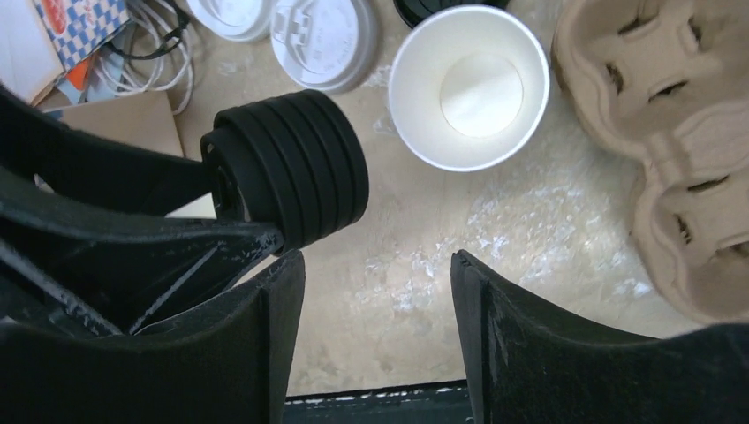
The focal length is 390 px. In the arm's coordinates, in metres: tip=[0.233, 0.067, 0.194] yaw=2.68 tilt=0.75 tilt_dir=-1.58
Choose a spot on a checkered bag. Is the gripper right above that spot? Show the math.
Checkered bag: pixel (84, 22)
Going straight down, the gripper lands at: (465, 187)
Offset right in the picture: about -0.374 m
Offset up in the picture: about 0.149 m
Picture right, in the arm's axes = (cos(yaw), sin(yaw)) = (cos(2.68), sin(2.68)) = (-0.895, 0.445)
Picture up, in the arm's axes = (-sin(yaw), cos(yaw)) = (-0.445, -0.895)
Move = offset right * picture right + offset up * picture up = -0.374 * (-0.895, 0.445) + 0.149 * (-0.445, -0.895) = (0.268, -0.300) m
Goal = tip + move = (0.233, 0.067) + (0.268, -0.300) = (0.501, -0.233) m
Distance to move = sqrt(0.268^2 + (-0.300)^2) = 0.402 m
Lined up (within 0.02 m)? 0.402 >= 0.02, so no
